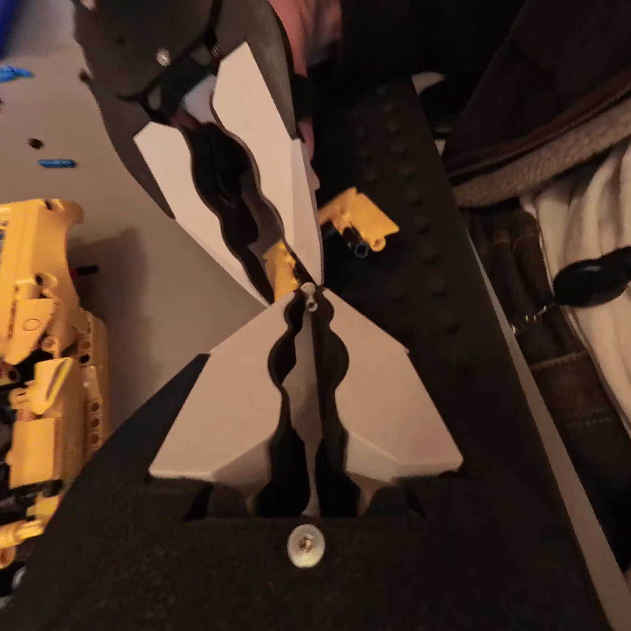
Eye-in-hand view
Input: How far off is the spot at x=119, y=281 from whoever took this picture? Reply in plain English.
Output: The scene depth at the spot at x=119, y=281 is 20.3 centimeters.
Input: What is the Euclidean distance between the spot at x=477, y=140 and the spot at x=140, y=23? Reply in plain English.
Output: The distance of the spot at x=477, y=140 from the spot at x=140, y=23 is about 24.5 centimeters.
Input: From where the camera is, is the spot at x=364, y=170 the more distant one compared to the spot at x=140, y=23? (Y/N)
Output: Y
